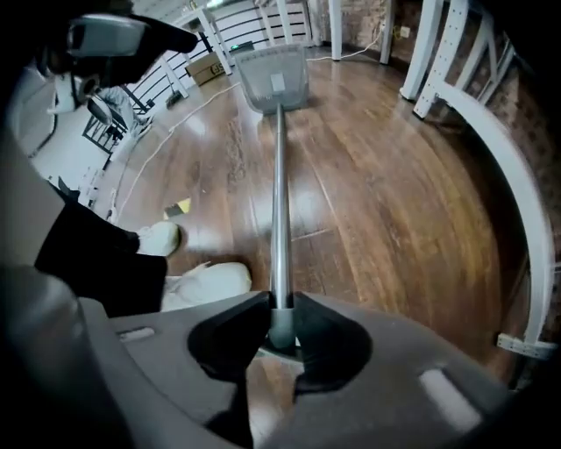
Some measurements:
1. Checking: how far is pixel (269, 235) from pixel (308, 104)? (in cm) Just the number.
49.6
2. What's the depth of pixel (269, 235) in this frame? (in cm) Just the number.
28.4
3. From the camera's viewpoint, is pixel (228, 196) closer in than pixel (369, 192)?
no
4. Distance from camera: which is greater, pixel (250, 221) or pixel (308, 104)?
pixel (308, 104)
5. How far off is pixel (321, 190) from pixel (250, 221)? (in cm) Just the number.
17.6
